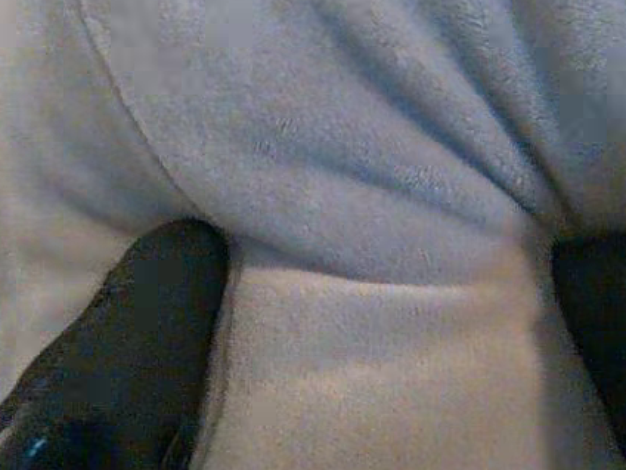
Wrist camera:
<question>Under 2.4 inches from the camera, the surface at (25, 215)?
Options: No | Yes</question>
<answer>No</answer>
<question>Let me know the depth of the surface at (445, 15).
Options: 2.9 inches | 5.7 inches</question>
<answer>2.9 inches</answer>
<question>need distance the surface at (386, 16) to the surface at (569, 178)
Answer in inches.</question>
<answer>1.4 inches</answer>
